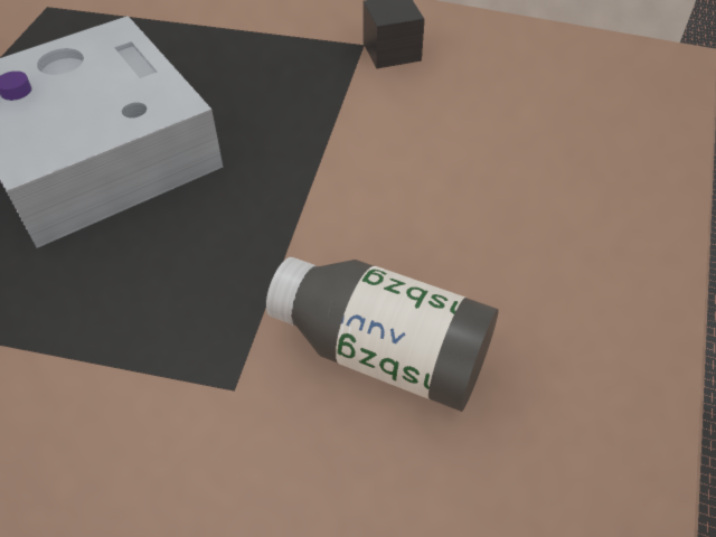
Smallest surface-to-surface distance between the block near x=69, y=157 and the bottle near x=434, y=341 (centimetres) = 11
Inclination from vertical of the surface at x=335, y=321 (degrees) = 42
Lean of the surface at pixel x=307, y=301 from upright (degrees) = 42
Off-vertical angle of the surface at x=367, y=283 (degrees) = 86
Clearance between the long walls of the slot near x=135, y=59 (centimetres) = 1
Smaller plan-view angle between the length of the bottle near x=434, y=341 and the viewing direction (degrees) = 65
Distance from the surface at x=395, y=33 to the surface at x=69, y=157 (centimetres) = 23
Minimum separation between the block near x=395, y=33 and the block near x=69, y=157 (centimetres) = 13
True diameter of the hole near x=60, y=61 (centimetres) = 3
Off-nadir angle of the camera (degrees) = 40
